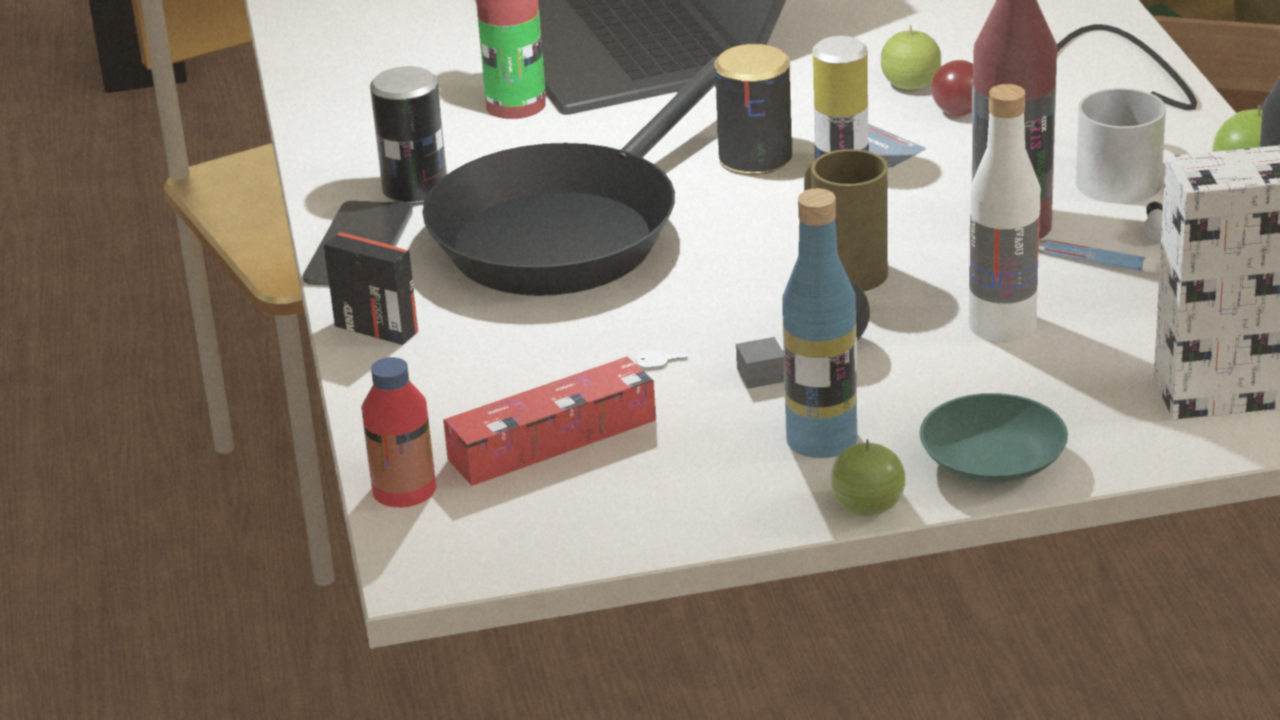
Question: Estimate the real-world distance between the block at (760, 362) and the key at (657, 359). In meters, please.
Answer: ~0.10 m.

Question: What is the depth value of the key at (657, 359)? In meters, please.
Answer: ~2.40 m.

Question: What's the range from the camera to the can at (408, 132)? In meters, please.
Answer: ~2.62 m.

